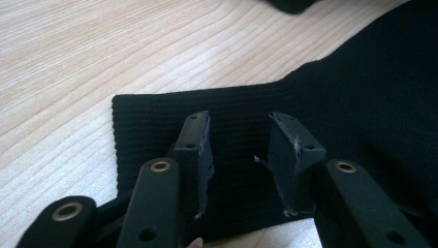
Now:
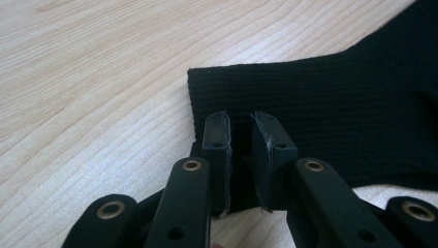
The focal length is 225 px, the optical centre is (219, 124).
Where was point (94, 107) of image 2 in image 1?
[7, 129]
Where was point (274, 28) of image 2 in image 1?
[221, 37]
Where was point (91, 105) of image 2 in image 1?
[3, 127]
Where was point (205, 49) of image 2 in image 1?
[144, 59]
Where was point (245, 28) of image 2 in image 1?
[190, 36]
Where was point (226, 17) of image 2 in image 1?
[170, 24]
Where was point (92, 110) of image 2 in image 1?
[4, 132]
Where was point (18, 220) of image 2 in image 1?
out of view
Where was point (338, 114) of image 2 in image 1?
hidden
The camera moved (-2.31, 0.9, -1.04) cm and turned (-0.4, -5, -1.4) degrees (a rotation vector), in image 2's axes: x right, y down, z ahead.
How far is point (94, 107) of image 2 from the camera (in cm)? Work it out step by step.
Match in image 1: (7, 129)
Lens distortion: small
Without the rotation = (7, 129) rotated by (0.4, 5, 1.4) degrees = (41, 123)
Disparity in x = 41 - 94 = -53 px
Pixels from centre = 41 - 219 = -178 px
Depth = (focal length * move right - pixels from centre * move ahead) / disparity = (225 * (-2.31) - (-178) * (-1.04)) / (-53) = (-519.75 - 185.12) / (-53) = -704.87 / (-53) = 13.3 cm
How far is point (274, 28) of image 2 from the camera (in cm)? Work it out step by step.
Match in image 1: (221, 37)
Lens distortion: small
Without the rotation = (221, 37) rotated by (0.4, 5, 1.4) degrees = (243, 35)
Disparity in x = 243 - 274 = -31 px
Pixels from centre = 243 - 219 = 24 px
Depth = (focal length * move right - pixels from centre * move ahead) / disparity = (225 * (-2.31) - 24 * (-1.04)) / (-31) = (-519.75 - (-24.96)) / (-31) = -494.79 / (-31) = 16.0 cm
